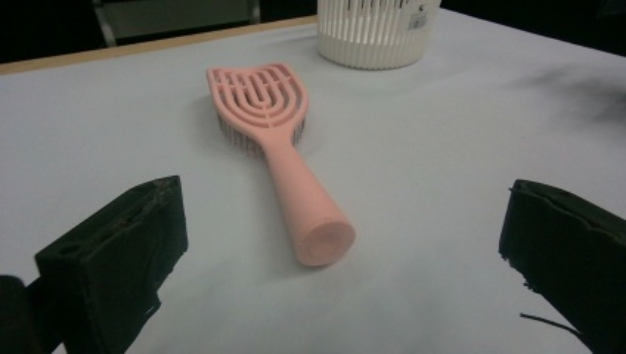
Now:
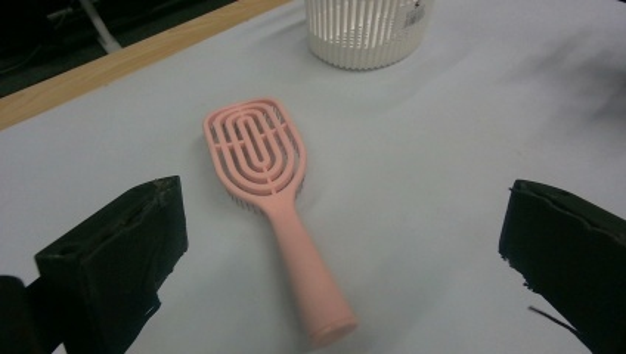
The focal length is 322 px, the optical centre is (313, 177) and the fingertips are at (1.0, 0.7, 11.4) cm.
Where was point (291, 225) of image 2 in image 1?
[286, 151]
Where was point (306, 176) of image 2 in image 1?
[306, 122]
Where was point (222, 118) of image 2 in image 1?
[227, 72]
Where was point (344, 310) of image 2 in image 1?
[338, 214]
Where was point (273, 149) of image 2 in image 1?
[275, 94]
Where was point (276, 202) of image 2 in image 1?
[273, 134]
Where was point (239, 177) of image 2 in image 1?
[239, 111]
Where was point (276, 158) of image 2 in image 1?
[277, 101]
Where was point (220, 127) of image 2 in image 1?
[225, 75]
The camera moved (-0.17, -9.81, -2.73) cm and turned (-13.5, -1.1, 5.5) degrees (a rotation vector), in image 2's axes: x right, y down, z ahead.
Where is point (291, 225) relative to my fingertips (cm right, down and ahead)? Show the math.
In image 1: (286, 151)
Lens distortion: small
Corrected for the turn = (286, 151) rotated by (13.5, 1.1, -5.5) degrees = (285, 74)
Shift in y = 74 - 225 = -151 px
Pixels from centre = 74 - 177 = -103 px
Depth = (focal length × move down - pixels from centre × move ahead) / shift = (322 × (-9.81) - (-103) × (-2.73)) / (-151) = (-3158.82 - 281.19) / (-151) = -3440.01 / (-151) = 22.8 cm
Right of the camera = (x - centre x) × depth / focal length = (291 - 313) × 22.8 / 322 = -1.6 cm
Down from the camera = (y - centre y) × depth / focal length = (225 - 177) × 22.8 / 322 = 3.4 cm
From the fingertips = (right, down, depth) - fingertips = (-1.6, 3.4, 22.8) - (1.0, 0.7, 11.4) = (-2.6, 2.7, 11.4) cm
Is that point where the fingertips would close? no
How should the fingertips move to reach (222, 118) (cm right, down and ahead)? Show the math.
In image 1: (227, 72)
Lens distortion: small
Corrected for the turn = (227, 72) rotated by (13.5, 1.1, -5.5) degrees = (210, -10)
Shift in y = -10 - 118 = -128 px
Pixels from centre = -10 - 177 = -187 px
Depth = (focal length × move down - pixels from centre × move ahead) / shift = (322 × (-9.81) - (-187) × (-2.73)) / (-128) = (-3158.82 - 510.51) / (-128) = -3669.33 / (-128) = 28.7 cm
Right of the camera = (x - centre x) × depth / focal length = (222 - 313) × 28.7 / 322 = -8.1 cm
Down from the camera = (y - centre y) × depth / focal length = (118 - 177) × 28.7 / 322 = -5.3 cm
From the fingertips = (right, down, depth) - fingertips = (-8.1, -5.3, 28.7) - (1.0, 0.7, 11.4) = (-9.1, -6.0, 17.3) cm
Is that point where the fingertips would close? no
